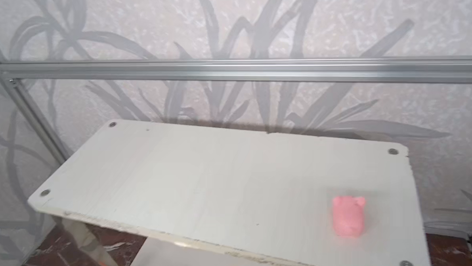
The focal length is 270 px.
In the horizontal range covered by the top tier and the pink pig, is the top tier at the right or left end?
=> left
Which side of the pink pig is the inner side, facing the top tier, in the image, right or left?
=> left
